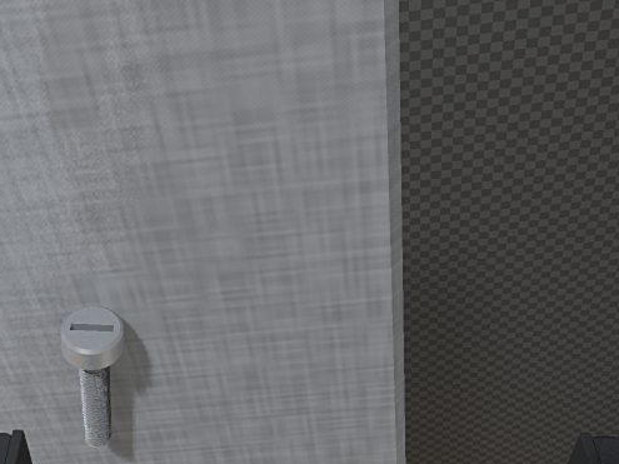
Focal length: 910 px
**Question:** Work out how far the spot at pixel [260, 225] is from the camera's viewpoint.
**Answer:** 13.1 centimetres.

**Question:** Tell me the distance from the camera to the bolt at pixel [93, 357].
**Answer:** 13.4 centimetres.

**Question:** Find the distance between the spot at pixel [245, 109] and the bolt at pixel [93, 357].
**Answer:** 4.6 centimetres.

**Question:** What's the distance to the spot at pixel [338, 173] from the camera position?
**Answer:** 12.5 centimetres.

